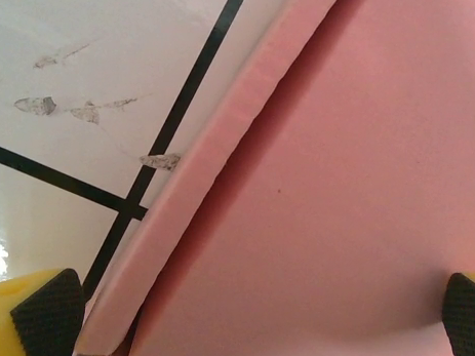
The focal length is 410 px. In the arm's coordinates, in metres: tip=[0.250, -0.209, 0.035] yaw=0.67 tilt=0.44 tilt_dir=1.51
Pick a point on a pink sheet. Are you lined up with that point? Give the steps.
Pink sheet: at (413, 154)
Spot straight below the gripper: (263, 289)
Offset right in the picture ~ 0.036 m
Offset up in the picture ~ 0.031 m
Picture right, in the arm's axes = (cos(yaw), sin(yaw)) = (cos(0.67), sin(0.67)) = (0.784, 0.621)
Picture up, in the arm's axes = (-sin(yaw), cos(yaw)) = (-0.621, 0.784)
Move = offset right * picture right + offset up * picture up = 0.036 * (0.784, 0.621) + 0.031 * (-0.621, 0.784) = (0.009, 0.047) m
Goal = tip + move = (0.250, -0.209) + (0.009, 0.047) = (0.259, -0.162) m
Length of the move = sqrt(0.009**2 + 0.047**2) = 0.048 m
Lined up (within 0.02 m)? 0.048 >= 0.02, so no
